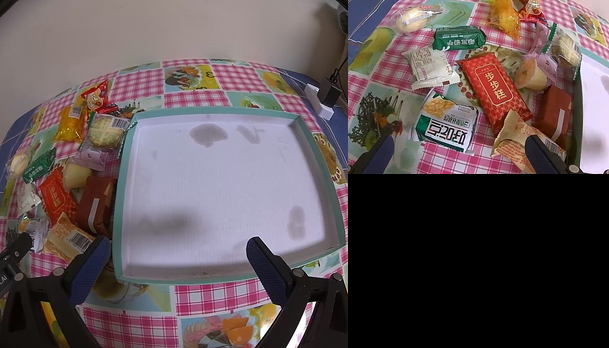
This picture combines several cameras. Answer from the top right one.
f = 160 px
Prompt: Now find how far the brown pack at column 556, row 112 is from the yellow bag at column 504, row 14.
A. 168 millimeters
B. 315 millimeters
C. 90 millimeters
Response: A

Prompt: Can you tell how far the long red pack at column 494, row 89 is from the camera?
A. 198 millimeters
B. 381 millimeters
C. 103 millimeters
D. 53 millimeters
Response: A

